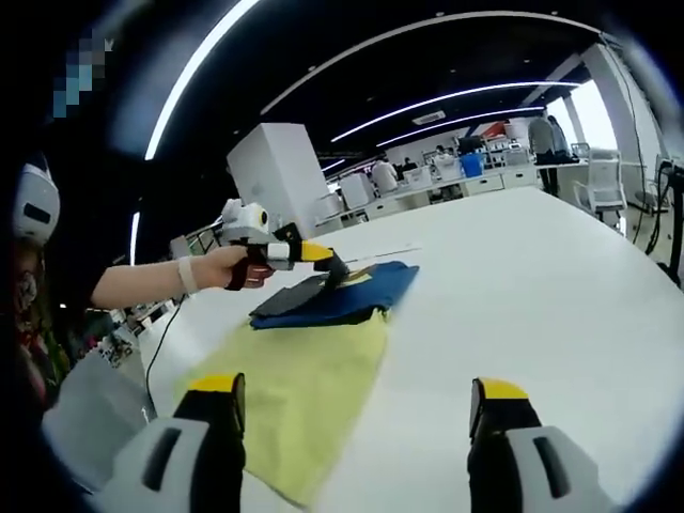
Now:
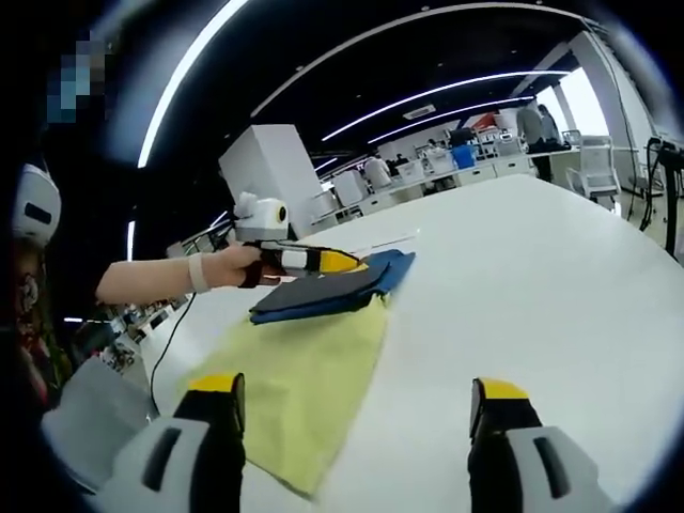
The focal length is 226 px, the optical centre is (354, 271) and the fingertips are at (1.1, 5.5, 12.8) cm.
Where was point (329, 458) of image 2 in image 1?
[325, 470]
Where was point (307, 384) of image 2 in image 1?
[305, 394]
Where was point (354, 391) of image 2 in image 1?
[352, 406]
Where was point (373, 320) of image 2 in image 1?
[374, 335]
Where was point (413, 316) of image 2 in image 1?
[413, 328]
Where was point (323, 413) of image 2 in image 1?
[320, 426]
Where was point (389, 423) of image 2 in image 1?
[386, 439]
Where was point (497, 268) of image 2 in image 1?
[500, 287]
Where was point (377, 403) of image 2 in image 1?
[375, 419]
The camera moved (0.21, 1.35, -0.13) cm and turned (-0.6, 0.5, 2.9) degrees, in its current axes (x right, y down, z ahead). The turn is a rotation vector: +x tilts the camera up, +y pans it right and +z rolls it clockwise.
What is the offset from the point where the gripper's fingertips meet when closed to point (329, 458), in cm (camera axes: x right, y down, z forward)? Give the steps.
Same point in image 1: (325, 470)
Lens distortion: too large to triangulate
Estimated depth ≈ 11.8 cm
Right of the camera ≈ -1.8 cm
Down from the camera ≈ 13.2 cm
Offset = (right, down, depth) − fingertips = (-1.8, 13.2, 11.8) − (1.1, 5.5, 12.8) = (-2.9, 7.7, -1.0) cm
Between the fingers? no
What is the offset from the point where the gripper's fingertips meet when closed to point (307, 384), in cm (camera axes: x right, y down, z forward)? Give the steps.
Same point in image 1: (305, 394)
Lens distortion: too large to triangulate
Estimated depth ≈ 20.3 cm
Right of the camera ≈ -4.7 cm
Down from the camera ≈ 11.3 cm
Offset = (right, down, depth) − fingertips = (-4.7, 11.3, 20.3) − (1.1, 5.5, 12.8) = (-5.8, 5.8, 7.5) cm
Between the fingers? no
